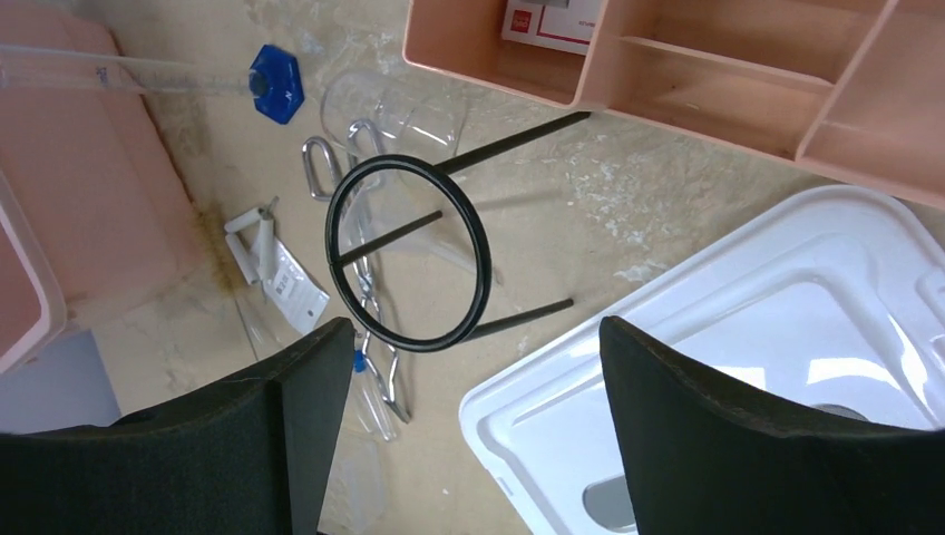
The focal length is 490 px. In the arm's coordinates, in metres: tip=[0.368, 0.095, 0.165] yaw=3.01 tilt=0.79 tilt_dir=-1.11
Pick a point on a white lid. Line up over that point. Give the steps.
White lid: pixel (801, 307)
Where the gripper would land: (609, 240)
Offset right in the picture ≈ 0.096 m
Offset up in the picture ≈ -0.020 m
Picture right, in the arm's axes = (cos(yaw), sin(yaw)) = (cos(3.01), sin(3.01)) = (-0.991, 0.131)
Picture up, in the arm's axes = (-sin(yaw), cos(yaw)) = (-0.131, -0.991)
Move = offset right · picture right + offset up · picture up = 0.096 · (-0.991, 0.131) + (-0.020) · (-0.131, -0.991) = (-0.093, 0.032) m
Target = tip + move = (0.368, 0.095) + (-0.093, 0.032) = (0.275, 0.127) m
Distance to move = √((-0.093)² + 0.032²) = 0.098 m
Already lined up (within 0.02 m)? 0.098 ≥ 0.02, so no
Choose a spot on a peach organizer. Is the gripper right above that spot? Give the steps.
Peach organizer: pixel (801, 80)
Where the gripper would land: (609, 240)
Offset right in the picture ≈ 0.080 m
Offset up in the picture ≈ 0.075 m
Picture right, in the arm's axes = (cos(yaw), sin(yaw)) = (cos(3.01), sin(3.01)) = (-0.991, 0.131)
Picture up, in the arm's axes = (-sin(yaw), cos(yaw)) = (-0.131, -0.991)
Move = offset right · picture right + offset up · picture up = 0.080 · (-0.991, 0.131) + 0.075 · (-0.131, -0.991) = (-0.089, -0.064) m
Target = tip + move = (0.368, 0.095) + (-0.089, -0.064) = (0.279, 0.031) m
Distance to move = √((-0.089)² + (-0.064)²) = 0.110 m
Lined up (within 0.02 m)? 0.110 ≥ 0.02, so no
